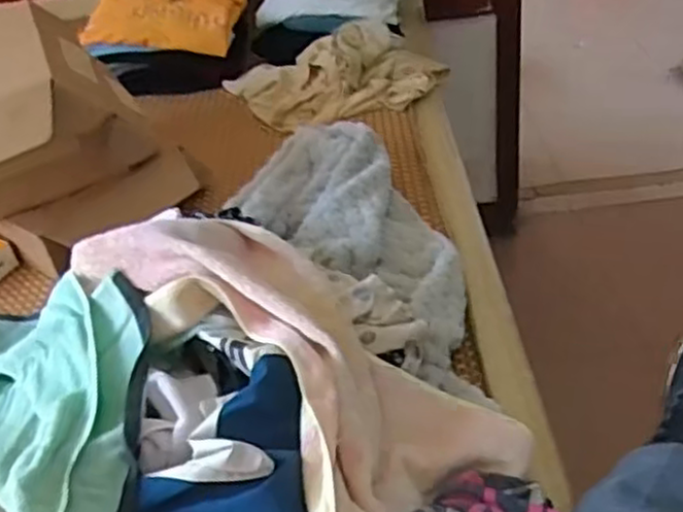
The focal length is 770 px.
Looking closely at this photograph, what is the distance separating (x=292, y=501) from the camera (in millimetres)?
620

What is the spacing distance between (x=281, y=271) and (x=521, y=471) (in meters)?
0.304

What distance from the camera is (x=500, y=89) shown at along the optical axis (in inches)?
71.51

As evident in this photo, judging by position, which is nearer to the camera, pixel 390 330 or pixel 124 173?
pixel 390 330

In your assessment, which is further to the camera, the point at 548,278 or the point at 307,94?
the point at 548,278

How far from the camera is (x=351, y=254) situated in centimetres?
90.6

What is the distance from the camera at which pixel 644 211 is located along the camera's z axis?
1.972 meters

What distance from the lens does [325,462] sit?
2.054ft

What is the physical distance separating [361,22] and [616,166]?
113.2 centimetres

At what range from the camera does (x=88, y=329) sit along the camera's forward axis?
784 mm

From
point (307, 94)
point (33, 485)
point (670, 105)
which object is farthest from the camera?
point (670, 105)

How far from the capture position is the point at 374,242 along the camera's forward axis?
0.924 meters

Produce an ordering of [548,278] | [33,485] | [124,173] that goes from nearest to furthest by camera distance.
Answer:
[33,485] < [124,173] < [548,278]

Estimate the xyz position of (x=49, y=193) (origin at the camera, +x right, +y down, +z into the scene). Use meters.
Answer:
(-0.396, -0.085, 1.052)

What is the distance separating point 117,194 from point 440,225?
0.469 meters

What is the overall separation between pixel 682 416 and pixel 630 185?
63.07 inches

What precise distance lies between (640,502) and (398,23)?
43.94 inches

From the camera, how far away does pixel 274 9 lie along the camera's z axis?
1559 millimetres

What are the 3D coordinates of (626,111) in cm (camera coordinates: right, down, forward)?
(87.9, -44.4, 235.7)

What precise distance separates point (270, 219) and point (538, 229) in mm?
1260

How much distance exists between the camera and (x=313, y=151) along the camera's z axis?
3.831 ft

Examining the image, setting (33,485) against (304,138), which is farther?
(304,138)

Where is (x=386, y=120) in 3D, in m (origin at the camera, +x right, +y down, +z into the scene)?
(0.076, -0.227, 1.287)
